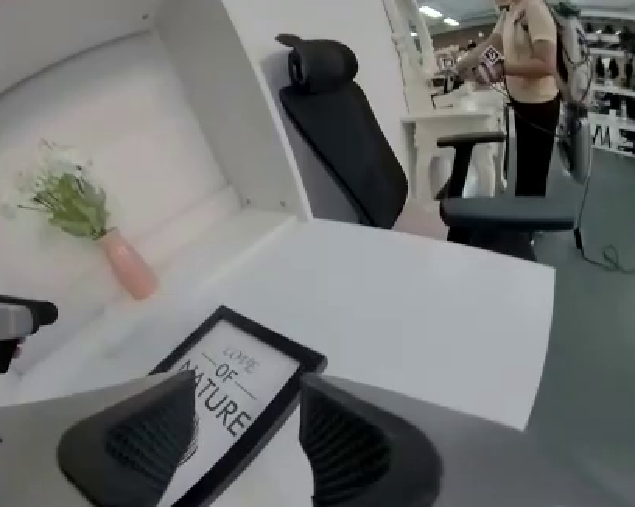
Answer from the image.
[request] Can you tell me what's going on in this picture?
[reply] A gripper with two dark fingers reaches over a framed print on a white table, with flowers in a vase to the left and an office chair and a standing person in the background.
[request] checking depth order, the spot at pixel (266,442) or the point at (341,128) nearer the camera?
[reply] The spot at pixel (266,442).
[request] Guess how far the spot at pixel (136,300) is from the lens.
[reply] 32.9 cm.
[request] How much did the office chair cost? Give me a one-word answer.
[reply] Unknown
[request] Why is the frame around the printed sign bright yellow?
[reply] The frame around the sign is actually black, not yellow.
